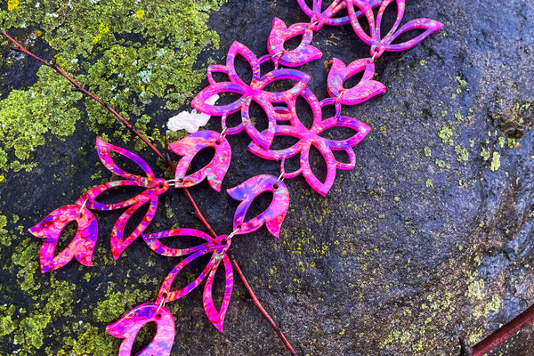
the purple iridescent petal at column 209, row 293 major axis length ... 27 millimeters.
distance from camera to the thin brown twig at column 67, row 77 ... 242 millimeters.
3D dist the purple iridescent petal at column 209, row 293 to the hot pink earring at column 261, row 145 ... 58 millimeters.
the hot pink earring at column 261, row 145 range from camera ... 243 millimeters.
